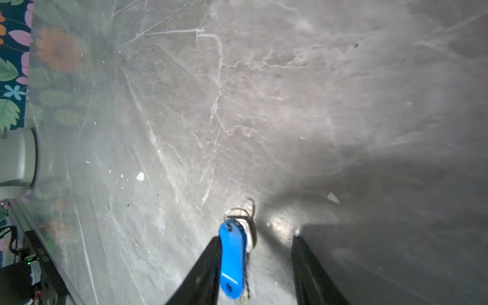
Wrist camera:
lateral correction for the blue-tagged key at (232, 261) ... Left
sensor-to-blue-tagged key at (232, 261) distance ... 114 millimeters
